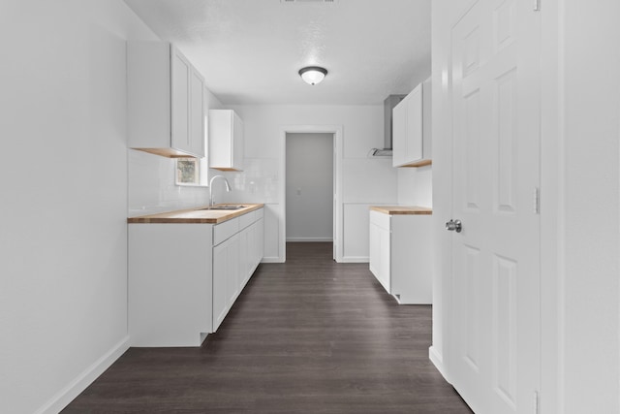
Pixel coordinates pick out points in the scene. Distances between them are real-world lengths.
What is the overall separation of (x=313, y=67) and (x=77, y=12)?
2.29m

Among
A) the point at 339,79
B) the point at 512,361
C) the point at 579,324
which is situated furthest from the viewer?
the point at 339,79

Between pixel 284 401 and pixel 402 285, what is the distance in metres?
1.93

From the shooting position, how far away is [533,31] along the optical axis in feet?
4.09

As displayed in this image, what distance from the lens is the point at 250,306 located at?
327cm

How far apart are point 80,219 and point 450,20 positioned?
2.34 meters

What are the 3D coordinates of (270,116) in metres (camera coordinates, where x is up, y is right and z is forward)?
(1.39, -0.61, 5.36)

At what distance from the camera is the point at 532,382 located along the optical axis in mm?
1276

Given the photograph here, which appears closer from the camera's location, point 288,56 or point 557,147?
point 557,147

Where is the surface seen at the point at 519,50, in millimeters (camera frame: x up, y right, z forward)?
(598, 804, 1329)

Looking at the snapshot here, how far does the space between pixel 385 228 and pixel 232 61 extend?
7.75 ft

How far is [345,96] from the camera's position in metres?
4.88

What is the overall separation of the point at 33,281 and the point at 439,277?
2.12 m

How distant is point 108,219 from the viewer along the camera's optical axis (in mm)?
2209

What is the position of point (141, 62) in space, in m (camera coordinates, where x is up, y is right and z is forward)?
(1.03, -1.20, 2.47)

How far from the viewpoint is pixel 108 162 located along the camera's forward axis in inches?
87.1

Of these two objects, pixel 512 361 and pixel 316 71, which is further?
pixel 316 71

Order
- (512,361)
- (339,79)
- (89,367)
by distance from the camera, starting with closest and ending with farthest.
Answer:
1. (512,361)
2. (89,367)
3. (339,79)

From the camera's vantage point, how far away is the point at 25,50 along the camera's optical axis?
1547 mm

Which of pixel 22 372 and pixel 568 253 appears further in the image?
pixel 22 372

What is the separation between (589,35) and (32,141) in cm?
216

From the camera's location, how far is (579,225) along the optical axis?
1059 millimetres

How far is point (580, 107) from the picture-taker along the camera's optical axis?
105 centimetres
